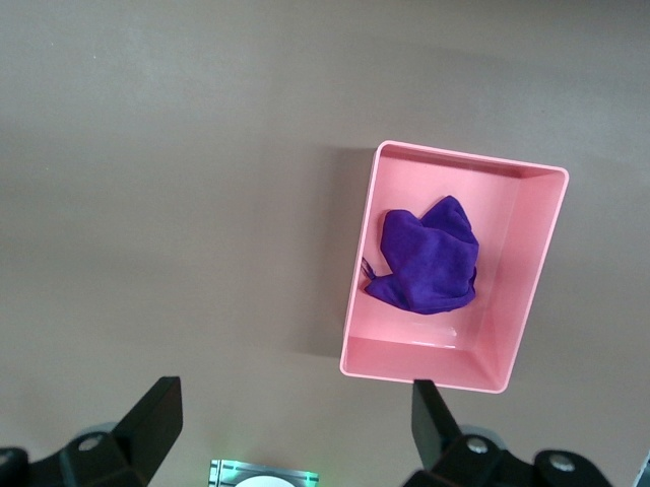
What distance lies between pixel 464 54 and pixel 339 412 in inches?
23.45

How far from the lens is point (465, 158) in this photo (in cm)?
52.4

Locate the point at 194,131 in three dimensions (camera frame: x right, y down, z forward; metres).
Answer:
(-0.189, -0.162, 0.557)

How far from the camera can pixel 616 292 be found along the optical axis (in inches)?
24.61

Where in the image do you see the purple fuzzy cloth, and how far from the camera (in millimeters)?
(427, 256), 559 millimeters

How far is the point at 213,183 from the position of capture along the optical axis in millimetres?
575

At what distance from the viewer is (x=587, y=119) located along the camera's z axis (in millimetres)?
557

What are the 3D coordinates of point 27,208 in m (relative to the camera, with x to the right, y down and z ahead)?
(-0.449, -0.055, 0.584)

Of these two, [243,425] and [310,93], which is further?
[243,425]

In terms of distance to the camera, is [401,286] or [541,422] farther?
[541,422]

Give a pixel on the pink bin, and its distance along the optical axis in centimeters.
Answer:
(528, 264), 54.2 centimeters

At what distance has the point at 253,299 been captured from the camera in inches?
24.61

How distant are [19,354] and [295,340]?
1.505 feet

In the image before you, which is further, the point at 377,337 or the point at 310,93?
the point at 377,337

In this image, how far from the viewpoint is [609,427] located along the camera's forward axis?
0.690m

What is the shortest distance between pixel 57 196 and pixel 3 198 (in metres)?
0.080

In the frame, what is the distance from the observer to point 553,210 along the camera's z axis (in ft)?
1.654

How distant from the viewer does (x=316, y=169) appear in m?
0.574

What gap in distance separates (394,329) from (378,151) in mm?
303
